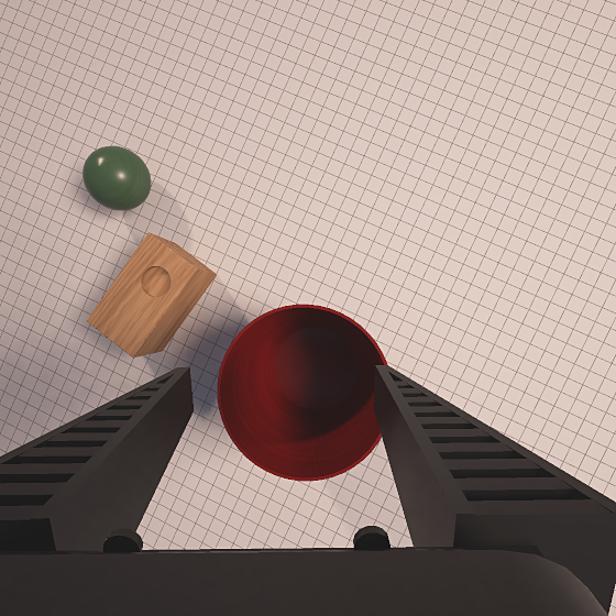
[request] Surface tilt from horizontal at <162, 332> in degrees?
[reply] 90°.
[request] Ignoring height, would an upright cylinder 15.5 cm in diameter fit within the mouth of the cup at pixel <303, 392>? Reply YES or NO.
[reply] NO.
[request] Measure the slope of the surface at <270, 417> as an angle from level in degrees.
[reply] 79°.
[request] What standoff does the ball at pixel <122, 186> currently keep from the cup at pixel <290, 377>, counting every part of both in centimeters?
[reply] 12.0 cm.
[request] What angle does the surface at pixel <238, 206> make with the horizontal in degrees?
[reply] 0°.
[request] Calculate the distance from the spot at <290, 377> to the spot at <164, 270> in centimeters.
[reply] 10.5 cm.
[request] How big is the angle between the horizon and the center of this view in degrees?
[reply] 85°.
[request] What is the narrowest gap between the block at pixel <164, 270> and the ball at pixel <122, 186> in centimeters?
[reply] 2.8 cm.
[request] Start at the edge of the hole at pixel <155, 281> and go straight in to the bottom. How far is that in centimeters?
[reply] 0.4 cm.
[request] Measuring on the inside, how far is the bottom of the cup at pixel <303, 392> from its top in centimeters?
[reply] 7.5 cm.
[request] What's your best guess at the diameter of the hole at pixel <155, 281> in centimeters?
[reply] 1.8 cm.
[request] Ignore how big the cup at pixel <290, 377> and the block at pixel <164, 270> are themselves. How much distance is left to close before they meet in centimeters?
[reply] 5.4 cm.
